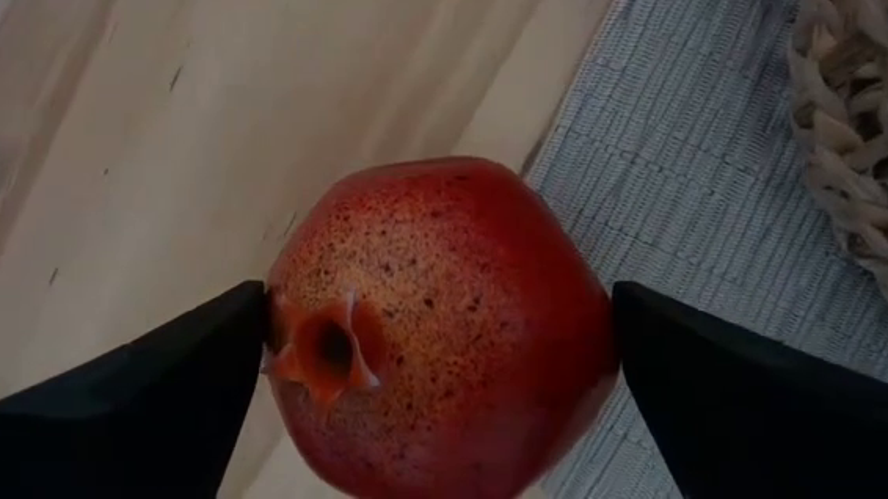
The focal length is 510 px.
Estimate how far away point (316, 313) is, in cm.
9.0
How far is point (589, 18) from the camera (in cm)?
14.0
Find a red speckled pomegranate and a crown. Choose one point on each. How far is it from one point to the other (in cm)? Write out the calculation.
Red speckled pomegranate: pixel (436, 344), depth ≈ 8.6 cm
Crown: pixel (320, 346), depth ≈ 9.1 cm
Difference across the image ≈ 2.0 cm
Depth difference = 9.1 − 8.6 = 0.5 cm
Straight-line distance = √(difference across the image² + depth difference²) = √(2.0² + 0.5²) = 2.1 cm
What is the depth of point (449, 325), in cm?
8.6
